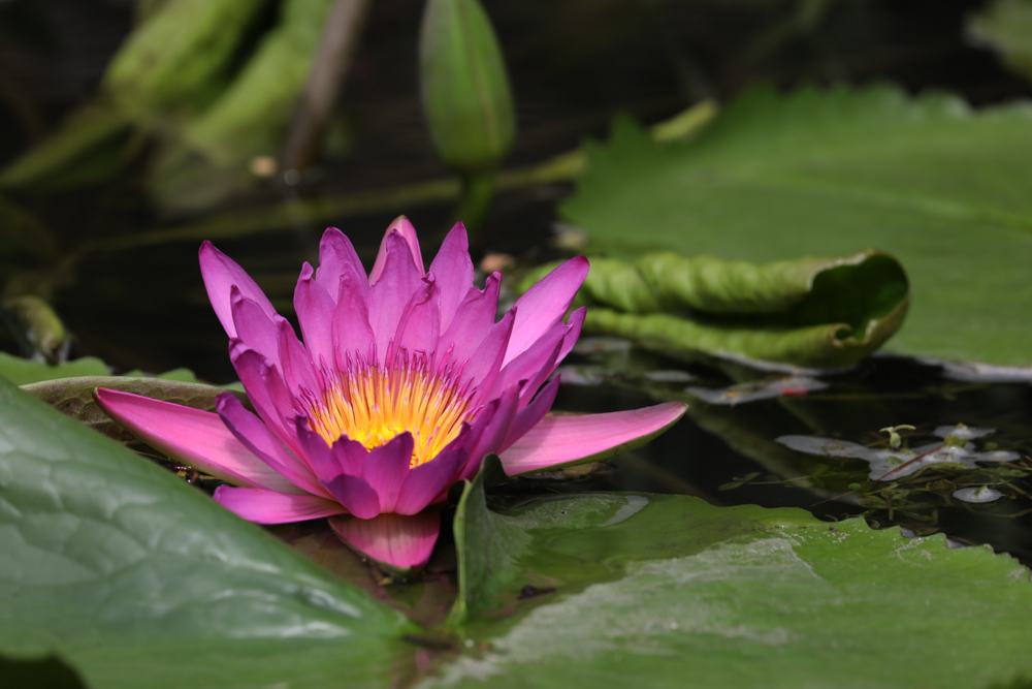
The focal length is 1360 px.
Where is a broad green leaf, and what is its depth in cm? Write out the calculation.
Pixel: (750, 307)
Edge pixels: (521, 285), (905, 310)
Span in pixels = √((905 − 521)² + (310 − 285)²) = 385 px
Physical span ≈ 10.8 cm
Distance from the camera = focal length × physical span ÷ span in pixels = 1360 × 10.8 ÷ 385 = 38.2 cm
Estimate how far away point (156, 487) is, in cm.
24.9
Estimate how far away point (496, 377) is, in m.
0.277
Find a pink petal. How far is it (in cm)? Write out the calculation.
Pixel: (192, 439)
Edge pixels: (97, 392), (301, 491)
Span in pixels = √((301 − 97)² + (491 − 392)²) = 227 px
Physical span ≈ 4.7 cm
Distance from the camera = focal length × physical span ÷ span in pixels = 1360 × 4.7 ÷ 227 = 28.2 cm
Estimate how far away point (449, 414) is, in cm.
27.9
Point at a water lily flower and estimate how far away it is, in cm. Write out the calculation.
Pixel: (385, 390)
Edge pixels: (117, 419), (678, 403)
Span in pixels = √((678 − 117)² + (419 − 403)²) = 561 px
Physical span ≈ 11.6 cm
Distance from the camera = focal length × physical span ÷ span in pixels = 1360 × 11.6 ÷ 561 = 28.1 cm
